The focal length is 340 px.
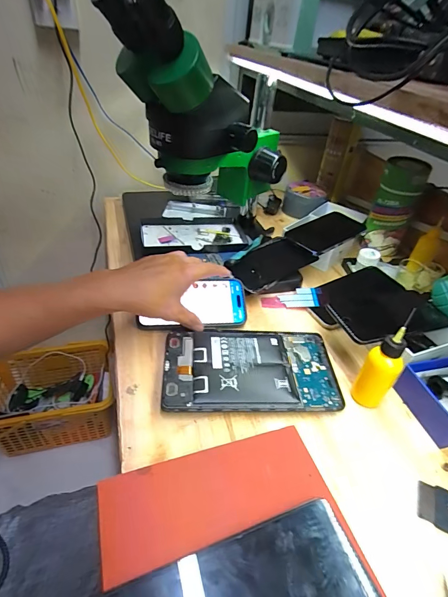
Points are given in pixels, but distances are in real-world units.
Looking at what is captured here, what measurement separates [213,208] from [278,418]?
460 millimetres

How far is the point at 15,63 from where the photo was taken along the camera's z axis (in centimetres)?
64.0

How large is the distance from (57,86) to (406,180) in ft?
2.21

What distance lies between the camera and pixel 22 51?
24.46 inches

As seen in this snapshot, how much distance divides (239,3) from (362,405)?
2.489 feet

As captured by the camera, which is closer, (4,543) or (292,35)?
(4,543)

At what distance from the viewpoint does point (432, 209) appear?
2.017 ft

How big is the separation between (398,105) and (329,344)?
288 millimetres

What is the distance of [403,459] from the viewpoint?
34.8 centimetres

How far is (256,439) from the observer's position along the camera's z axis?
0.35 meters

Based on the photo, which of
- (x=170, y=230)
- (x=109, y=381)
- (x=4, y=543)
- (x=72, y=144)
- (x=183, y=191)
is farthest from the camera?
(x=109, y=381)

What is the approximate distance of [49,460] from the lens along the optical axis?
100.8cm

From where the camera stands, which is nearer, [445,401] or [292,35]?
[445,401]

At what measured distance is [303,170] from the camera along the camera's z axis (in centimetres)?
96.8

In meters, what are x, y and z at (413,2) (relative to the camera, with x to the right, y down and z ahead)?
(0.217, -0.340, 0.390)

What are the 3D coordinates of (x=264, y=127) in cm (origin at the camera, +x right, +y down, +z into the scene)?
(6.5, -27.3, 54.7)

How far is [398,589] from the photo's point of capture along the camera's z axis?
27.0 centimetres

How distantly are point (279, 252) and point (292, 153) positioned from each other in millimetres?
456

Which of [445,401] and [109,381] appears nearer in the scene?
[445,401]

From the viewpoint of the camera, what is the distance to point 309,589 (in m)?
0.25

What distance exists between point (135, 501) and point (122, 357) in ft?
0.56

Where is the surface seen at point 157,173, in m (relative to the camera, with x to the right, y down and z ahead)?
(-0.168, -0.316, 0.870)

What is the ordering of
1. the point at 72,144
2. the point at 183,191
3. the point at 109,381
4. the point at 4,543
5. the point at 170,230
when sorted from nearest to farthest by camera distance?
1. the point at 4,543
2. the point at 183,191
3. the point at 170,230
4. the point at 72,144
5. the point at 109,381
